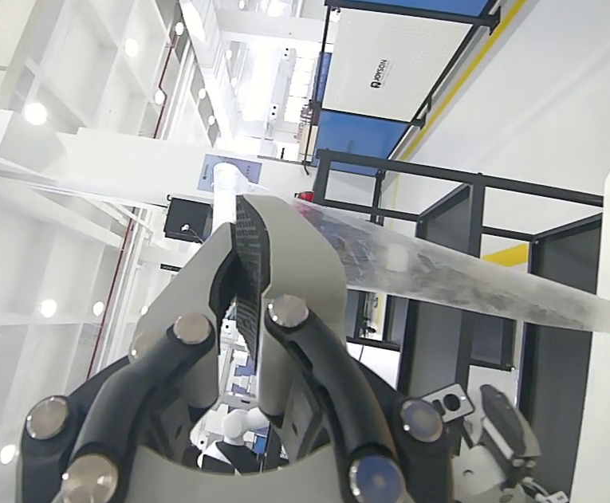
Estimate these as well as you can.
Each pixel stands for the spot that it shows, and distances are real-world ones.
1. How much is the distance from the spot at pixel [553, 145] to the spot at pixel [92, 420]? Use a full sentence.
The actual distance between the spot at pixel [553, 145] and the spot at pixel [92, 420] is close to 222 cm.
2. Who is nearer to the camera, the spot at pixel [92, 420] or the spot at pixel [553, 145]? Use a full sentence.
Between the spot at pixel [553, 145] and the spot at pixel [92, 420], the nearer to the camera turns out to be the spot at pixel [92, 420].
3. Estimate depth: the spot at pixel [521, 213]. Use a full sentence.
The estimated depth of the spot at pixel [521, 213] from the camera is 210 cm.
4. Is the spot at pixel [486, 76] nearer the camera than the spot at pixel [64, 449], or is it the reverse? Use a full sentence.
Of the spot at pixel [64, 449] and the spot at pixel [486, 76], the one nearer the lens is the spot at pixel [64, 449].
